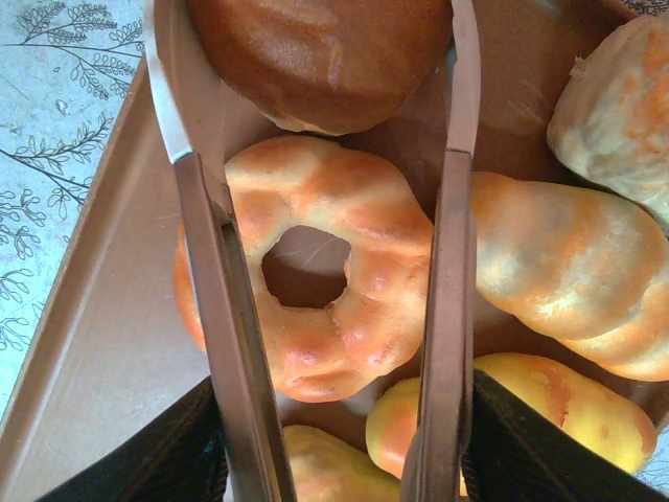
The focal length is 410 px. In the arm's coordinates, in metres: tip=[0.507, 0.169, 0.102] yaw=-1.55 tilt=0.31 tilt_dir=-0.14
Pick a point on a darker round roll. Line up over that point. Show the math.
Darker round roll: pixel (314, 52)
Spot straight below the gripper: (334, 308)
Offset right in the image ~ -0.005 m
Offset up in the image ~ 0.085 m
Image right, in the arm's axes = (cos(yaw), sin(yaw)) = (cos(-1.55), sin(-1.55)) = (0.021, -1.000)
Image up, in the arm's axes = (-sin(yaw), cos(yaw)) = (1.000, 0.021)
Move = offset right * image right + offset up * image up = -0.005 * (0.021, -1.000) + 0.085 * (1.000, 0.021) = (0.085, 0.007) m
New position = tip + move = (0.507, 0.169) + (0.085, 0.007) = (0.592, 0.176) m
Distance to move = sqrt(0.085**2 + 0.007**2) = 0.085 m
Lined up already (within 0.02 m)? 0.085 >= 0.02, so no
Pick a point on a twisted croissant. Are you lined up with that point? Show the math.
Twisted croissant: pixel (554, 261)
Spot straight below the gripper: (334, 308)
Offset right in the image ~ 0.076 m
Offset up in the image ~ 0.020 m
Image right, in the arm's axes = (cos(yaw), sin(yaw)) = (cos(-1.55), sin(-1.55)) = (0.021, -1.000)
Image up, in the arm's axes = (-sin(yaw), cos(yaw)) = (1.000, 0.021)
Move = offset right * image right + offset up * image up = 0.076 * (0.021, -1.000) + 0.020 * (1.000, 0.021) = (0.022, -0.076) m
New position = tip + move = (0.507, 0.169) + (0.022, -0.076) = (0.529, 0.093) m
Distance to move = sqrt(0.022**2 + (-0.076)**2) = 0.079 m
Lined up (within 0.02 m)? 0.079 >= 0.02, so no
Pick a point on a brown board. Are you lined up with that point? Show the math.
Brown board: pixel (99, 314)
Spot straight below the gripper: (334, 308)
Offset right in the image ~ -0.102 m
Offset up in the image ~ -0.005 m
Image right, in the arm's axes = (cos(yaw), sin(yaw)) = (cos(-1.55), sin(-1.55)) = (0.021, -1.000)
Image up, in the arm's axes = (-sin(yaw), cos(yaw)) = (1.000, 0.021)
Move = offset right * image right + offset up * image up = -0.102 * (0.021, -1.000) + (-0.005) * (1.000, 0.021) = (-0.007, 0.102) m
New position = tip + move = (0.507, 0.169) + (-0.007, 0.102) = (0.500, 0.271) m
Distance to move = sqrt((-0.007)**2 + 0.102**2) = 0.102 m
Lined up (within 0.02 m)? 0.102 >= 0.02, so no
